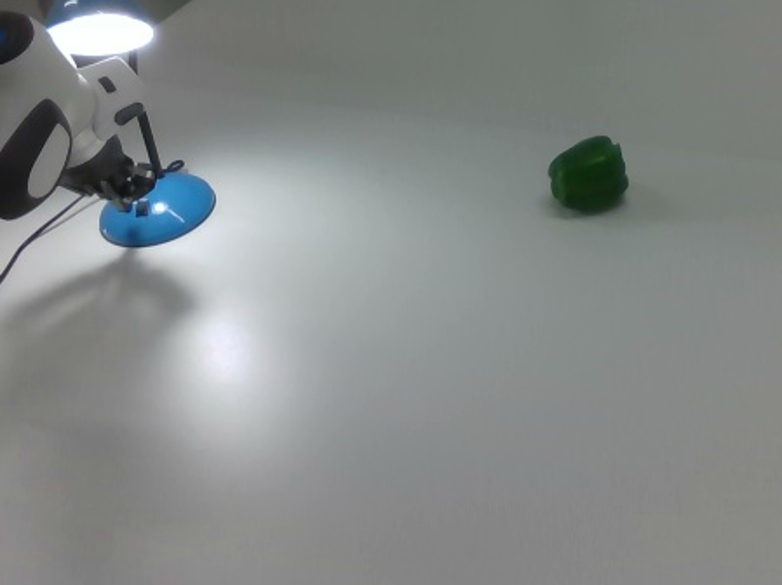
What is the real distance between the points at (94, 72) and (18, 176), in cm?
18.7
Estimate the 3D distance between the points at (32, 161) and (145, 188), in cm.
24.4
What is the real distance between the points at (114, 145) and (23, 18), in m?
0.202
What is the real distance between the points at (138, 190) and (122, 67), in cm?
15.7
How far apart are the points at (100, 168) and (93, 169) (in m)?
0.008
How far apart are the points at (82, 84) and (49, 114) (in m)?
0.086
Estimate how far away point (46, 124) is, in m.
0.944
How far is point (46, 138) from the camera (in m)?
0.939
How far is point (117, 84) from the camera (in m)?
1.072
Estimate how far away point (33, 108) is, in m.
0.941
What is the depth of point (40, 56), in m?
0.936
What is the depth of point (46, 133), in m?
0.940
